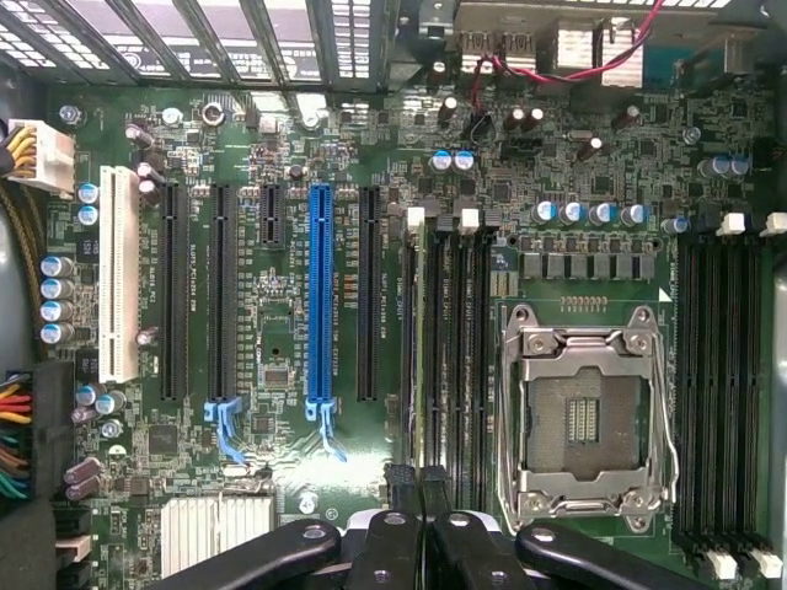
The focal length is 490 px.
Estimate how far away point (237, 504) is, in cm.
20.3
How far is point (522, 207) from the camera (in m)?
0.215
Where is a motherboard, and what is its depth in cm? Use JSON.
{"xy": [337, 294], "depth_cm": 21.1}
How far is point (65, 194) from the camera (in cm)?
19.9
